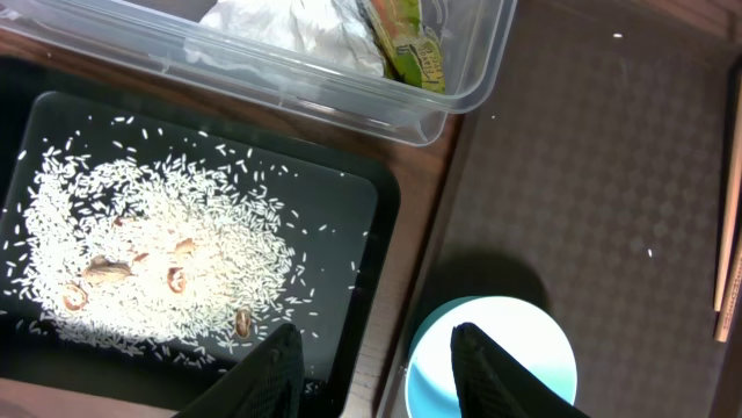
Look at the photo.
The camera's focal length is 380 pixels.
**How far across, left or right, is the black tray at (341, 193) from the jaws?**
I need to move sideways to line up with the black tray at (341, 193), and the move is 24 mm to the left.

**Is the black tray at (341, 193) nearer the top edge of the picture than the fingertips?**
Yes.

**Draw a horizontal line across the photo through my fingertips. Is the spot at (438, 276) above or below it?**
In the photo, the spot at (438, 276) is above the fingertips.

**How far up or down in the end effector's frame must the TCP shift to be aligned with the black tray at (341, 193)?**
The TCP, moving up or down in the gripper frame to center on the black tray at (341, 193), needs to go 42 mm down.

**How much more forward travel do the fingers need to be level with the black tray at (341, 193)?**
Along the tool axis, the black tray at (341, 193) sits beyond the tool tip by 190 mm.

